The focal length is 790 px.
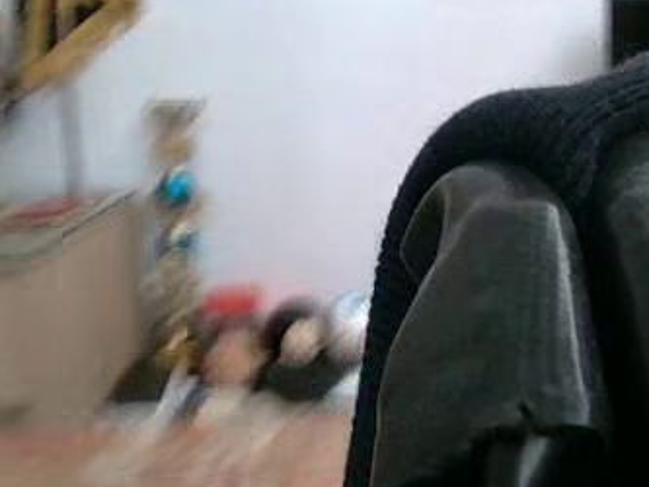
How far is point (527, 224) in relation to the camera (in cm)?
6.7

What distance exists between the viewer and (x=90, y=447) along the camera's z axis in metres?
0.84

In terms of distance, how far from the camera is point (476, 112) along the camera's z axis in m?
0.09

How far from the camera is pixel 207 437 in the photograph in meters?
0.84

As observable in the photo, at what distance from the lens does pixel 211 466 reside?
77.6cm

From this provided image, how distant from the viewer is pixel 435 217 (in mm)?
82

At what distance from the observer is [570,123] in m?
0.08

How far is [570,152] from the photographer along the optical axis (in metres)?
0.08
